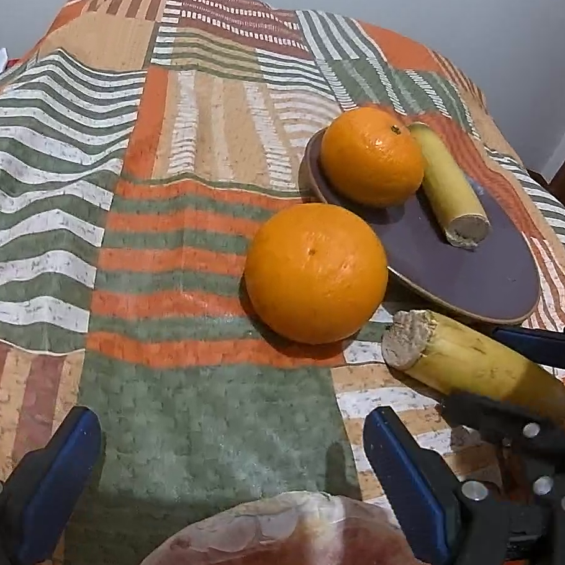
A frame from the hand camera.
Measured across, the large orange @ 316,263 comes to 6.2 cm.
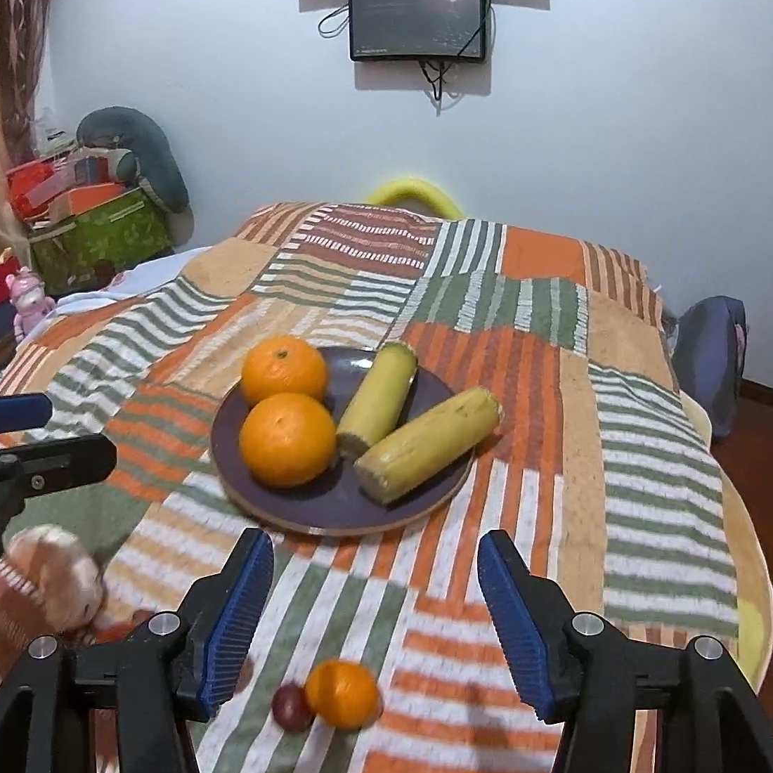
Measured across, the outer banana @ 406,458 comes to 3.6 cm.
